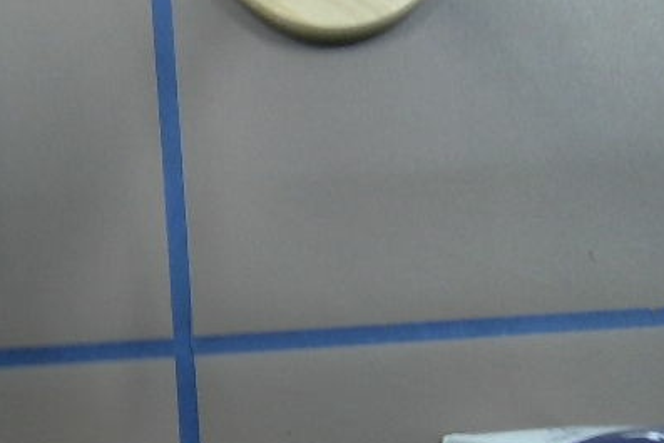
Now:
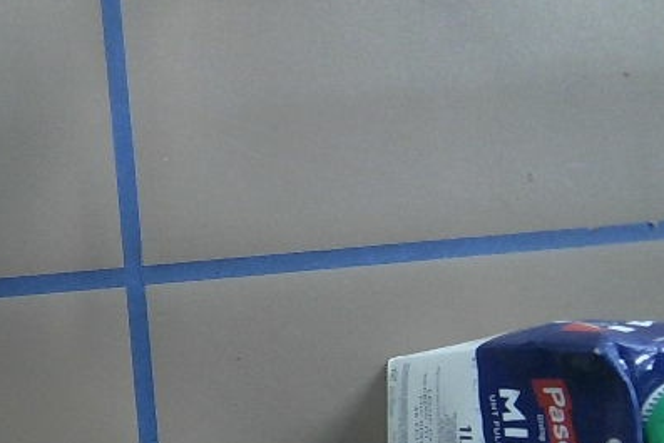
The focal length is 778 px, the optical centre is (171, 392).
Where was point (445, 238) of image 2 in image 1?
[503, 315]
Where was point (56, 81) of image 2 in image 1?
[108, 146]
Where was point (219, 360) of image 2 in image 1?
[269, 435]
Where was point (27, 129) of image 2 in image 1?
[77, 195]
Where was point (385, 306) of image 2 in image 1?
[440, 383]
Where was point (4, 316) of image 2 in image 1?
[49, 386]
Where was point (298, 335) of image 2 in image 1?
[350, 411]
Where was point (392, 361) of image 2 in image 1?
[447, 440]
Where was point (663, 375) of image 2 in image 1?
out of view
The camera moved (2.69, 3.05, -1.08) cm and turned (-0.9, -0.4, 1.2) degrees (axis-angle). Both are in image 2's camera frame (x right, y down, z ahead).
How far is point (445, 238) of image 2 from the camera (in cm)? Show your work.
In image 1: (503, 315)
Lens distortion: small
With the camera's turn undone = (503, 315) rotated by (0.9, 0.4, -1.2) degrees = (508, 295)
Parallax in x = 508 − 445 = 63 px
Pixels from centre = 508 − 171 = 337 px
Depth = (focal length × move right − pixels from centre × move ahead) ÷ parallax = (778 × 2.69 − 337 × (-1.08)) ÷ 63 = (2092.82 − (-363.96)) ÷ 63 = 2456.78 ÷ 63 = 39.0 cm
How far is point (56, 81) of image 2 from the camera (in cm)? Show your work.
In image 1: (108, 146)
Lens distortion: small
With the camera's turn undone = (108, 146) rotated by (0.9, 0.4, -1.2) degrees = (108, 134)
Parallax in y = 134 − 81 = 53 px
Pixels from centre = 134 − 392 = -258 px
Depth = (focal length × move down − pixels from centre × move ahead) ÷ parallax = (778 × 3.05 − (-258) × (-1.08)) ÷ 53 = (2372.9 − 278.64) ÷ 53 = 2094.26 ÷ 53 = 39.5 cm
